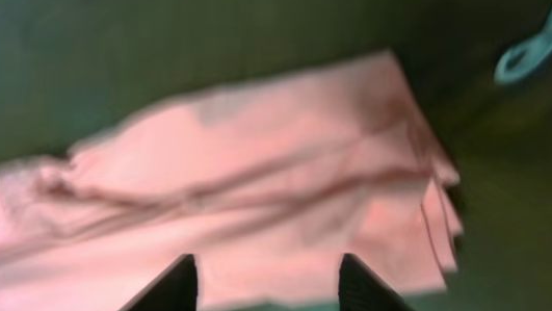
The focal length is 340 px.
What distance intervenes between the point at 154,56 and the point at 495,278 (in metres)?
0.302

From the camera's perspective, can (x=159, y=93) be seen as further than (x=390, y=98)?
Yes

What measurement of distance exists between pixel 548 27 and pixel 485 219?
0.112m

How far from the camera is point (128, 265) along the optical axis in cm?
27.9

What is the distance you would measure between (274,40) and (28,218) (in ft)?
0.950

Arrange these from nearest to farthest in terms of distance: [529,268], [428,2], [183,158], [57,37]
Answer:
[529,268] → [428,2] → [183,158] → [57,37]

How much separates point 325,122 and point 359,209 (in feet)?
0.202

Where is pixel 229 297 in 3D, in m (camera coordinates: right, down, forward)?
(-0.035, 0.105, 0.247)

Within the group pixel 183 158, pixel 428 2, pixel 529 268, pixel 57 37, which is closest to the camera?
pixel 529 268

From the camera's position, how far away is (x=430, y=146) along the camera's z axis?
0.676ft

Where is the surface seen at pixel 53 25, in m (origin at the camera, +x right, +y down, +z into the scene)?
(-0.244, -0.142, 0.361)

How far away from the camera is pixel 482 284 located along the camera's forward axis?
0.191 m

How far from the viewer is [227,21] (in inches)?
10.84

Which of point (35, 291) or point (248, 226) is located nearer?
point (248, 226)

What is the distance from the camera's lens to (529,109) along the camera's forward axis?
191mm

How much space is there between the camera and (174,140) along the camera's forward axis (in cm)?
26.8

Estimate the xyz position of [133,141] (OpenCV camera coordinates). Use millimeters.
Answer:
(-121, -11, 284)

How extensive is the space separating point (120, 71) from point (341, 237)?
251 millimetres

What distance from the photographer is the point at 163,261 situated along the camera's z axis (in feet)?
0.878

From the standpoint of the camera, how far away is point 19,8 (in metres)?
0.390

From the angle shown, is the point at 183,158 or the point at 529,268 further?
the point at 183,158

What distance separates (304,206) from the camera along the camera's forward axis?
0.226 metres

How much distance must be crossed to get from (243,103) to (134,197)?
0.122 metres
